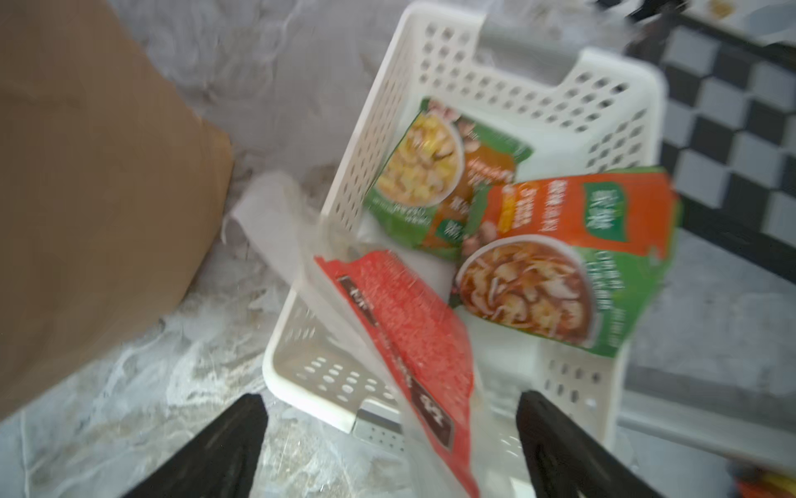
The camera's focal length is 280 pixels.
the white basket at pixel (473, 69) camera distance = 25.8 cm
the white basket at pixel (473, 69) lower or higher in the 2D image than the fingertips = higher
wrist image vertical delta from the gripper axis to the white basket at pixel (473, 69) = 11.0 cm up
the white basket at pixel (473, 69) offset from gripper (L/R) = 7.3 cm to the right
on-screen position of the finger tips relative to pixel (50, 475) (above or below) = above
